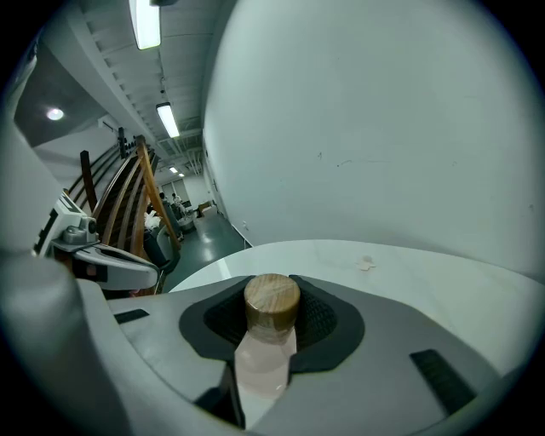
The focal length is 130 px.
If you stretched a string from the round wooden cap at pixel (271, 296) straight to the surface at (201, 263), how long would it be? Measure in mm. 2195
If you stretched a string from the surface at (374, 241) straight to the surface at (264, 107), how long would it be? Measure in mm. 651
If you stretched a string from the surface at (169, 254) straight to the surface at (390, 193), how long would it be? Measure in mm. 2564
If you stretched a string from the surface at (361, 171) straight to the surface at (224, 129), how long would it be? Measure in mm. 1233
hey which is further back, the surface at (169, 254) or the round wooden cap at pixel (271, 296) surface at (169, 254)
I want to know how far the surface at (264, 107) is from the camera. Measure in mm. 471
